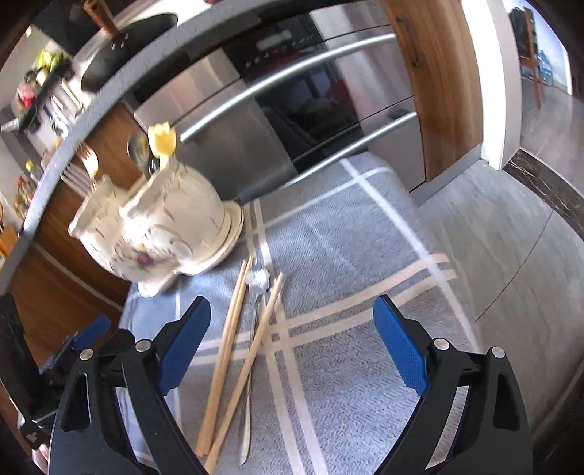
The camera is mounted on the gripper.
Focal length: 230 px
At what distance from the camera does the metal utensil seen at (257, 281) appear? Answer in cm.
19.3
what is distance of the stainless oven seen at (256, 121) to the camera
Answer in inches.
15.4
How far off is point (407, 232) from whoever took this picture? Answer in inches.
6.1
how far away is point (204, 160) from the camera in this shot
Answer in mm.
405
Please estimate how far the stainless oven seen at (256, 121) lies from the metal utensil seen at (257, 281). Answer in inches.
13.2
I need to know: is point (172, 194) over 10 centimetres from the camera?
yep
